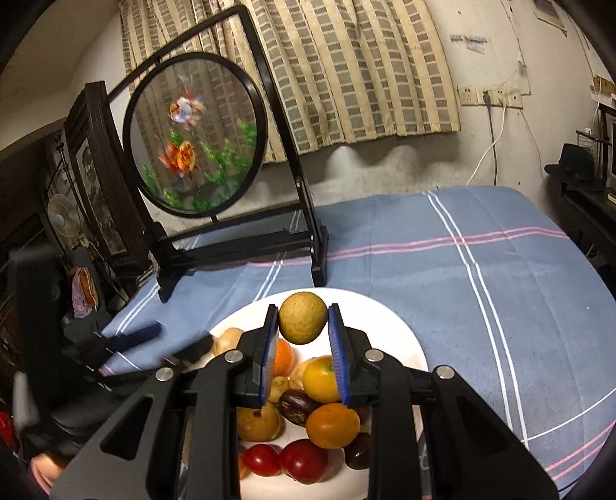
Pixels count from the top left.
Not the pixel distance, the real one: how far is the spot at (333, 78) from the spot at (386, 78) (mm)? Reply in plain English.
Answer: The spot at (333, 78) and the spot at (386, 78) sit about 188 mm from each other.
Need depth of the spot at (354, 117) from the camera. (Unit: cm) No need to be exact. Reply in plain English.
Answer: The range from the camera to the spot at (354, 117) is 75 cm.
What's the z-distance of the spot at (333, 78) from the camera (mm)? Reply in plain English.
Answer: From the viewpoint of this photo, the spot at (333, 78) is 679 mm away.
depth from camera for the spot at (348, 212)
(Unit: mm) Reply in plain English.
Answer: Seen from the camera, the spot at (348, 212) lies at a depth of 498 mm.
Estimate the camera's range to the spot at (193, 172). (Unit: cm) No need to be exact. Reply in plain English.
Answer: From where the picture was taken, the spot at (193, 172) is about 36 cm away.
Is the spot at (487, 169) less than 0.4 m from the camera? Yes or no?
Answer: No.
